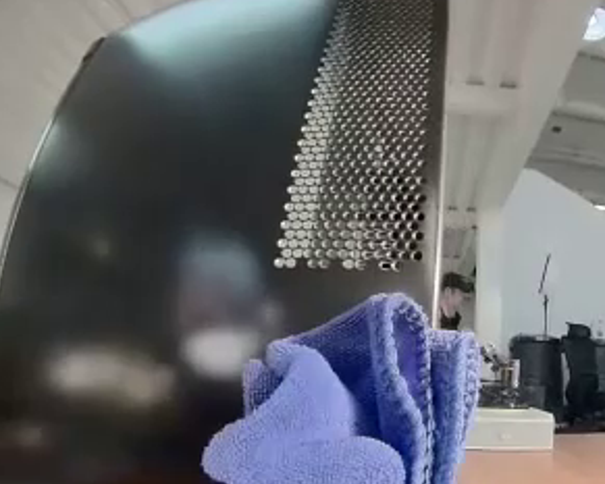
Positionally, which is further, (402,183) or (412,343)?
(402,183)

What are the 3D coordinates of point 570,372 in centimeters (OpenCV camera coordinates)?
(255.2, 115.9, 209.2)

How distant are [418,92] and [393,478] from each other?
0.555 feet

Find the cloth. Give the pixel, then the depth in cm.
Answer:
(356, 404), 9.0 cm

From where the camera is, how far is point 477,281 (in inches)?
117.25

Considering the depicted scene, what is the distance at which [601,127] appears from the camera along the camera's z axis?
3.807 metres

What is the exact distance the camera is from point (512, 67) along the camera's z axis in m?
1.833

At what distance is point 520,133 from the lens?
2.023m

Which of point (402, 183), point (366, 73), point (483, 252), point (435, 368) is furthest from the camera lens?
point (483, 252)

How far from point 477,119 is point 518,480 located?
272.4 cm

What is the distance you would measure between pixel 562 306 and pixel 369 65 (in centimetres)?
389.6

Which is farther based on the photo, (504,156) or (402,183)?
(504,156)

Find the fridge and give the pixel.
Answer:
[192, 277]

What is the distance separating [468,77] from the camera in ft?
6.719

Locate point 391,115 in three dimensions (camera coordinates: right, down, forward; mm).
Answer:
(40, -63, 151)

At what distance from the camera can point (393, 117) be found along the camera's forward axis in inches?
5.92

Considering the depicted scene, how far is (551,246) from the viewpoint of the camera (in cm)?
302.7

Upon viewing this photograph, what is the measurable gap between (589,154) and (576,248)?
2.123m

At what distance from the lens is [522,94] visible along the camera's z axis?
6.044 ft
